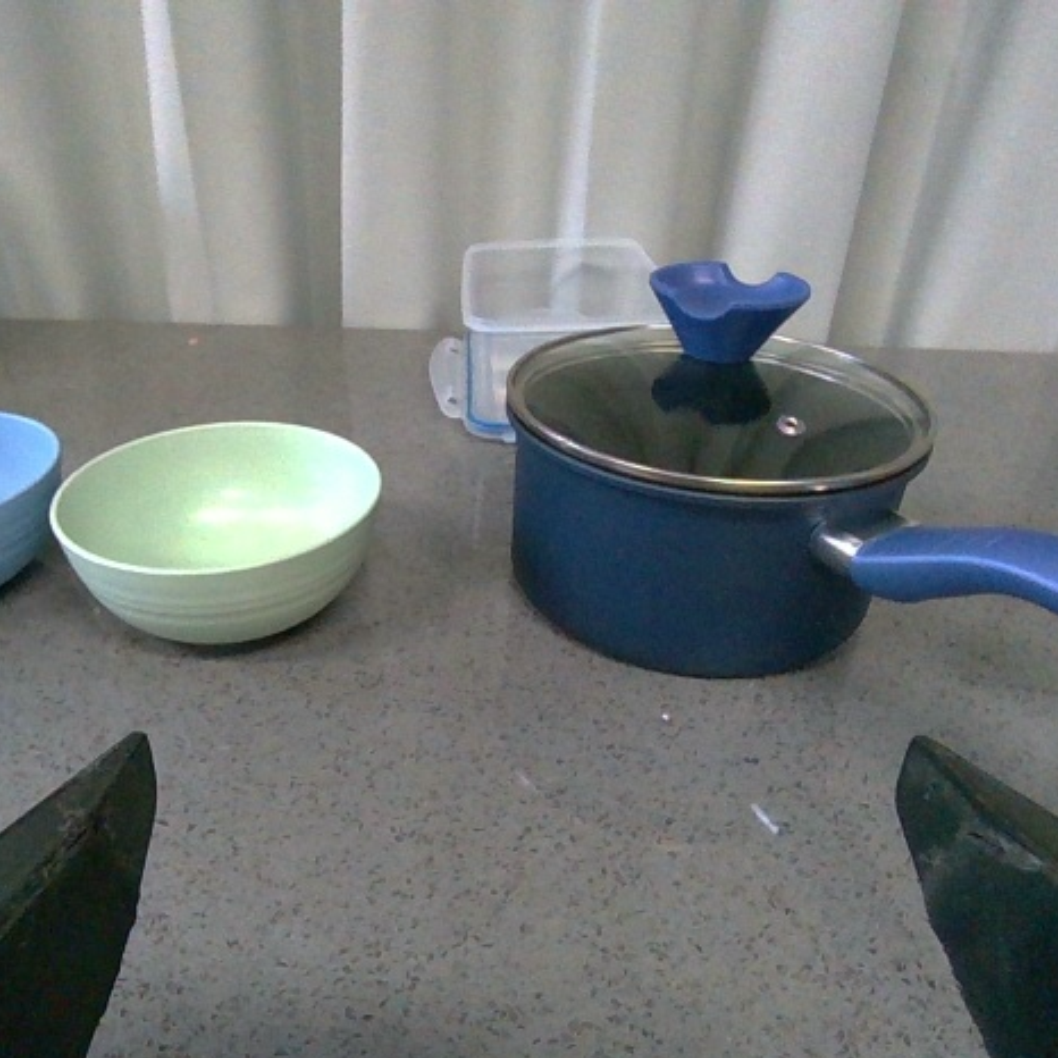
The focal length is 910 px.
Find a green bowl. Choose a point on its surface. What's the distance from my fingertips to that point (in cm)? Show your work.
Where the fingertips would meet: pixel (505, 759), depth ≈ 10.0 cm
Green bowl: pixel (214, 532), depth ≈ 42.4 cm
Forward = object depth − fingertip depth = 42.4 − 10.0 = 32.4 cm
Right of the fingertips ≈ -11.1 cm
Down from the fingertips ≈ -3.4 cm
Straight-line distance = √(forward² + right² + down²) = √(32.4² + (-11.1)² + (-3.4)²) = 34.4 cm
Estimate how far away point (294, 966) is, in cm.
24.6
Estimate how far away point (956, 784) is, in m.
0.09
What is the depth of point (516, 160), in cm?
69.6
